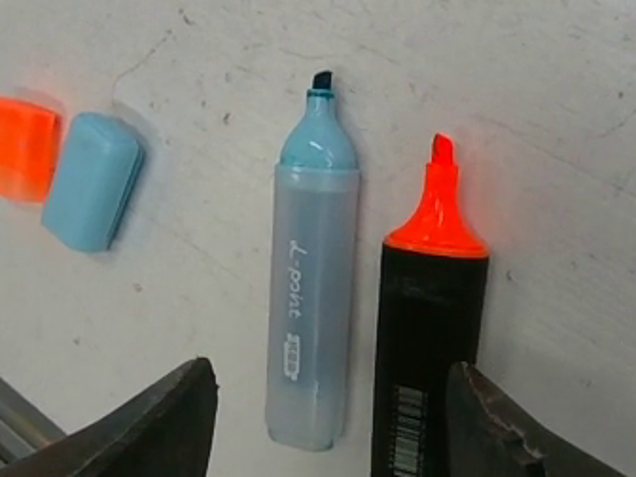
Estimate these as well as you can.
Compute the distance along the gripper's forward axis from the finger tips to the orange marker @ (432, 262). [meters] About 0.037 m.
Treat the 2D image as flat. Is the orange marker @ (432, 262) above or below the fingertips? Above.
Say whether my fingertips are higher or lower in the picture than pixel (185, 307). Lower.
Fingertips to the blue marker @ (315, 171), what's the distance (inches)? About 2.6 in.
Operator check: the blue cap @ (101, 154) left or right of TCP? Left.
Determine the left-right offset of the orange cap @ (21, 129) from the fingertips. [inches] Left 4.2 in.
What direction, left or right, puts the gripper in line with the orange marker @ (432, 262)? Right.
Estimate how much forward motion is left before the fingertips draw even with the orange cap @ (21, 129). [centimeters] About 11.6 cm.
